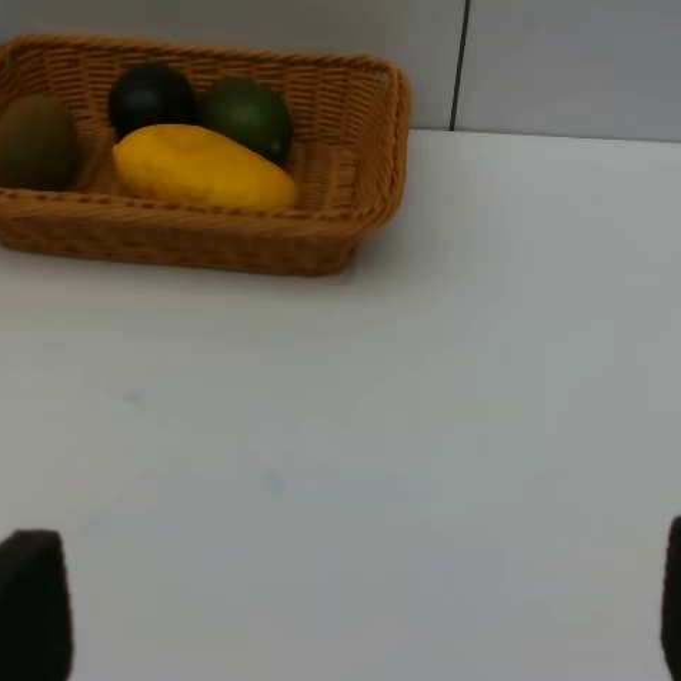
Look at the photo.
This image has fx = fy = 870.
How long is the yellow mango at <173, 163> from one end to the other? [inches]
4 inches
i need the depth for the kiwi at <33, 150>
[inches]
22 inches
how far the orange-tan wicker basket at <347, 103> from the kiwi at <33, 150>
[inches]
9 inches
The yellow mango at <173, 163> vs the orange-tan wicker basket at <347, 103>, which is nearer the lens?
The yellow mango
